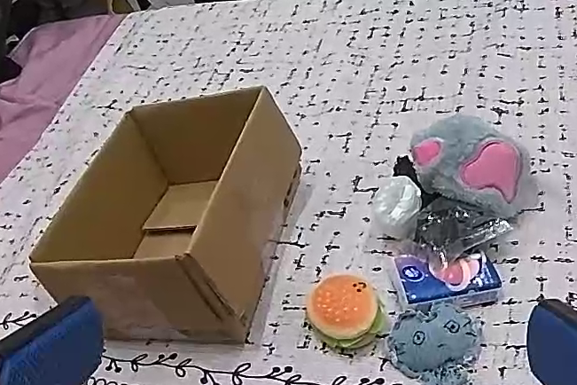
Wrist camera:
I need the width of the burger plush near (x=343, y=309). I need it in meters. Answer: Around 0.050 m across.
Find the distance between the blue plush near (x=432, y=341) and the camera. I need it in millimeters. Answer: Depth: 420 mm.
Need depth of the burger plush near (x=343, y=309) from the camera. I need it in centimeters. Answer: Its depth is about 44.0 cm.
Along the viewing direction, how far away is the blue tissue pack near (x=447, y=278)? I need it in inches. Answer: I'd say 18.0 in.
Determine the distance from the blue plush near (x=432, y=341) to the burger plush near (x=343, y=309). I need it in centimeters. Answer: It's about 6.4 cm.
